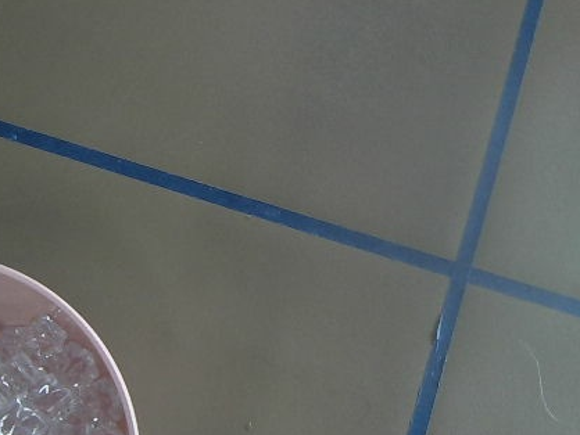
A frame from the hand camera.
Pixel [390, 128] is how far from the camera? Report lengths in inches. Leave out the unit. 16.2
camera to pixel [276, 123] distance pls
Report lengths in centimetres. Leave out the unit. 40.9
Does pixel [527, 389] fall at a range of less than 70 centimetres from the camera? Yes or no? Yes
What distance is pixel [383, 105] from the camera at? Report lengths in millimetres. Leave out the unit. 414
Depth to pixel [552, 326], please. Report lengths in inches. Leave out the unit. 15.4
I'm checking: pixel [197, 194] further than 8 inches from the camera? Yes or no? Yes
